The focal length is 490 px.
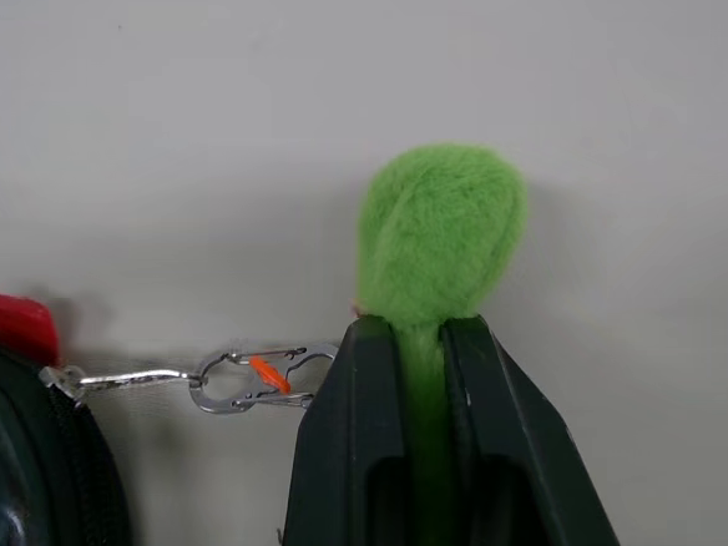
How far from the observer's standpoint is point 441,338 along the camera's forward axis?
8.1 cm

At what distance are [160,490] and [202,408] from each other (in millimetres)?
22

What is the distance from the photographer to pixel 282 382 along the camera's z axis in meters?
0.115

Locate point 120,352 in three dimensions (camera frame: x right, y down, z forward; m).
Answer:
(-0.065, 0.021, 0.130)

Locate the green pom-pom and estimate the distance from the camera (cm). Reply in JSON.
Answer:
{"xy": [440, 233], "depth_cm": 8.3}

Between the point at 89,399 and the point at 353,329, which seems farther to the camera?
the point at 89,399

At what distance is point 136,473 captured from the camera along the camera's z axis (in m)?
0.118

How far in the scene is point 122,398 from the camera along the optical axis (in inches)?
4.90

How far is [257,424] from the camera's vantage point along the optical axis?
0.388 feet

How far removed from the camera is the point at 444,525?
6.7cm

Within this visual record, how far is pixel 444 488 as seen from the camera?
0.224 ft

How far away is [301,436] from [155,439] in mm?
70

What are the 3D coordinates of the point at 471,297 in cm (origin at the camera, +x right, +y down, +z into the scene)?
(1.8, 0.4, 8.4)

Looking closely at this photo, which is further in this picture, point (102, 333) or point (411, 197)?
point (102, 333)

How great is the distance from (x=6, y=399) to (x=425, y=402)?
0.306ft

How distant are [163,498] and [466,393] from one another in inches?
3.42

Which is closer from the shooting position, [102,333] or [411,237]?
[411,237]

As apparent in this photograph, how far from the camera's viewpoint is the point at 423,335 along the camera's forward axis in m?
0.082
